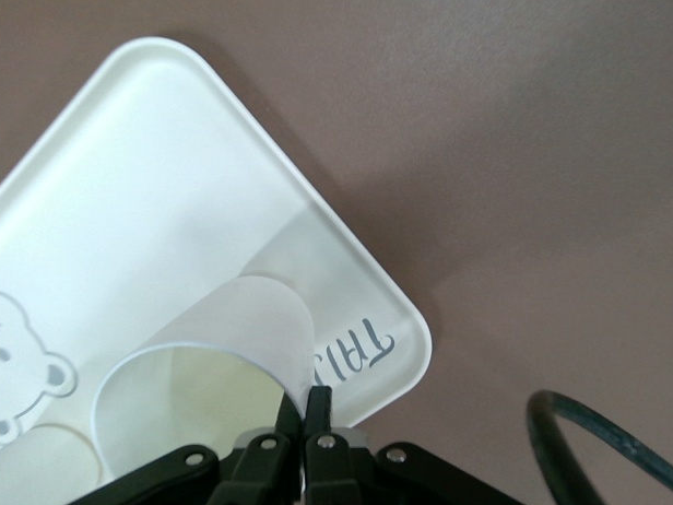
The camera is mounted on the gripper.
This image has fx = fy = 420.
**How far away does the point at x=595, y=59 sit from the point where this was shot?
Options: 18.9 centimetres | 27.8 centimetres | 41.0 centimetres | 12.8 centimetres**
18.9 centimetres

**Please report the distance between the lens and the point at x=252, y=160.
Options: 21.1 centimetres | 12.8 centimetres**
21.1 centimetres

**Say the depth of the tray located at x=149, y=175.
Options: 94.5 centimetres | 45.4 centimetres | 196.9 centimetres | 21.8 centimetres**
21.8 centimetres

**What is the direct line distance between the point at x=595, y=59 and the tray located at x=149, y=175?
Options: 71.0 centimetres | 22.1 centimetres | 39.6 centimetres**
22.1 centimetres

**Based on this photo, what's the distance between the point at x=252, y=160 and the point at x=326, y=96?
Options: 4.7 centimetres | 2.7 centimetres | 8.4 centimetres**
4.7 centimetres

